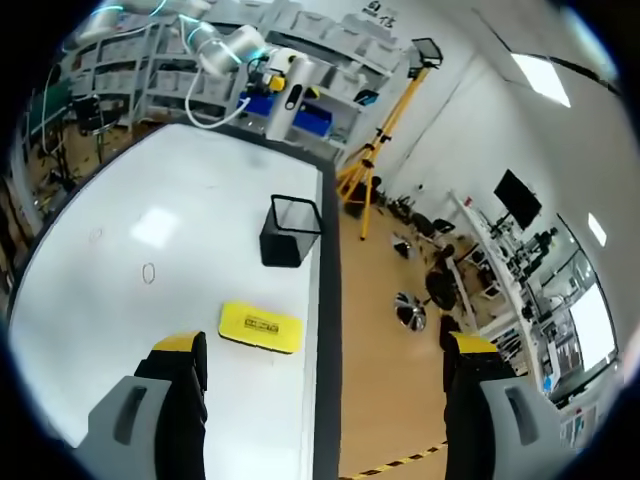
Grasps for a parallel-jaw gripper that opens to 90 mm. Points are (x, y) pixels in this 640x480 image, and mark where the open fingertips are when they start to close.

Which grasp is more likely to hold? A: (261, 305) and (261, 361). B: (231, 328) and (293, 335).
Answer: A

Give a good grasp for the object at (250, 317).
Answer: [[253, 356], [267, 309]]

